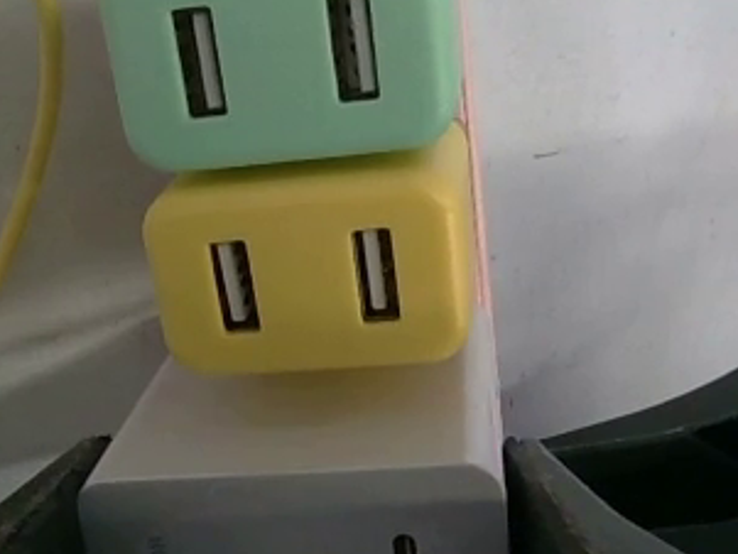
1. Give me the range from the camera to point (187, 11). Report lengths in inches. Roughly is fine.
about 4 in
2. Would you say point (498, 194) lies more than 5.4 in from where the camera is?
yep
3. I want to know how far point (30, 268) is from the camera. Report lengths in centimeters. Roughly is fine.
about 16 cm
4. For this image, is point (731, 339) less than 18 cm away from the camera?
nope
